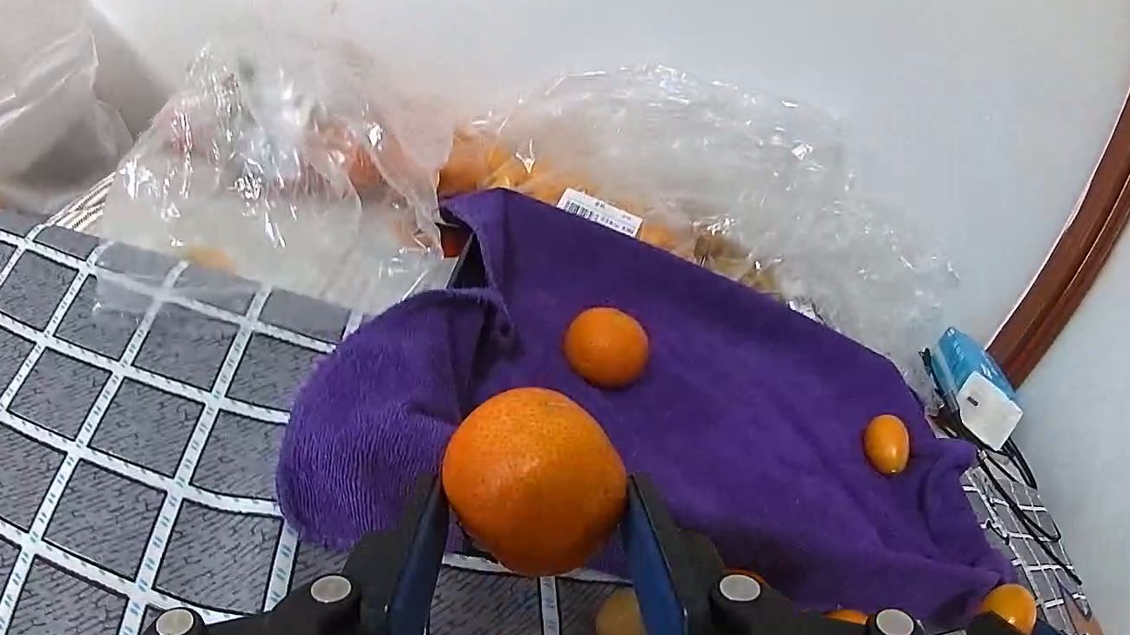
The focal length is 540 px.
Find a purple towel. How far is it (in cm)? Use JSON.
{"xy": [717, 374], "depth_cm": 30.6}
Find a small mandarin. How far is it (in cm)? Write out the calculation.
Location: (605, 347)
Endpoints: (572, 320), (641, 374)
Apparent span = √((641 − 572)² + (374 − 320)²) = 88 px
Real span ≈ 4.1 cm
Depth = focal length × real span / apparent span = 540 × 4.1 / 88 = 25.2 cm
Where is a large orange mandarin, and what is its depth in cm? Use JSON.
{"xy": [534, 480], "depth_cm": 10.0}
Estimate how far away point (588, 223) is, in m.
0.324
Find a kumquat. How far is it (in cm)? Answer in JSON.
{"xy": [887, 443], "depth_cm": 28.2}
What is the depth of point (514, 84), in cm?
39.4
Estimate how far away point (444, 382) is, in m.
0.177
